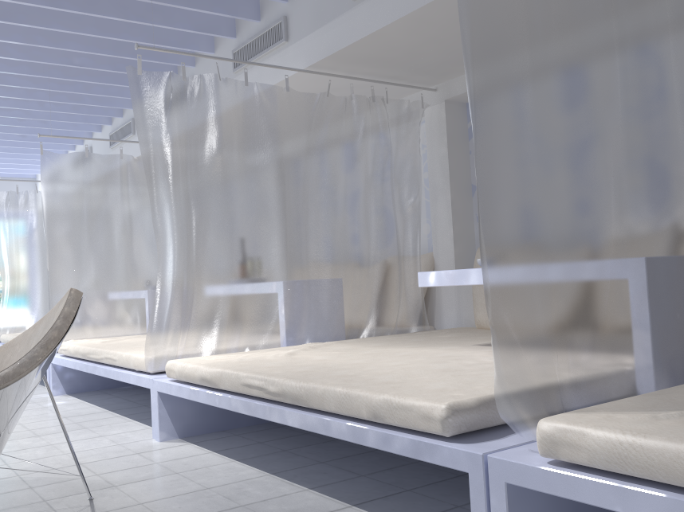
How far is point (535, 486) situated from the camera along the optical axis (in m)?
1.55

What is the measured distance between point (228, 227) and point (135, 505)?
5.49 feet

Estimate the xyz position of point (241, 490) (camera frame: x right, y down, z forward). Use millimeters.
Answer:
(-360, 840, 2526)

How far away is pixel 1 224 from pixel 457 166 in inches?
194

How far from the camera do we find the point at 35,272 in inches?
288

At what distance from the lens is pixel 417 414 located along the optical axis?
1.89m

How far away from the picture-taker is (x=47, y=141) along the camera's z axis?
779 centimetres

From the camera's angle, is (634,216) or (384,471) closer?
(634,216)

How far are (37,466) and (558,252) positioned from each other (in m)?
2.42

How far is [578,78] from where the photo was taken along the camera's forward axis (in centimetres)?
199

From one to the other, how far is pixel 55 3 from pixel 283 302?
7.44ft

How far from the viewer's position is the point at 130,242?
571 centimetres

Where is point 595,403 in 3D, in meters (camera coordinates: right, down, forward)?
(0.71, 0.41, 1.99)

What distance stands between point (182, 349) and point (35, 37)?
2.63 meters

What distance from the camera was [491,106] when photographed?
1766 millimetres

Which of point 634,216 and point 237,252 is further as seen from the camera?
point 237,252

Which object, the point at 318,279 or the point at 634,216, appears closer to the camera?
the point at 634,216

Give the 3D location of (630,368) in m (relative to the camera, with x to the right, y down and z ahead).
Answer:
(0.83, 0.32, 2.04)

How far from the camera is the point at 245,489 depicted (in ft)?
8.35

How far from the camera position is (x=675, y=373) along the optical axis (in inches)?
82.6

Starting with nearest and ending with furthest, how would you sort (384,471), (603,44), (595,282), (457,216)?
1. (595,282)
2. (603,44)
3. (384,471)
4. (457,216)

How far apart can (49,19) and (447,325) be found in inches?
128

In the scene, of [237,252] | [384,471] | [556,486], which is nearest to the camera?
[556,486]
